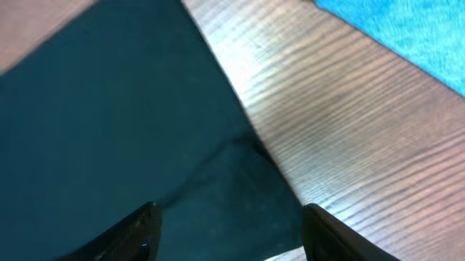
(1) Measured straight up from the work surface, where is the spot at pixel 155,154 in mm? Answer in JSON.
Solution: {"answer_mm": 0}
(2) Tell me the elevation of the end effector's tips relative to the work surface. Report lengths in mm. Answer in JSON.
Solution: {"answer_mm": 164}
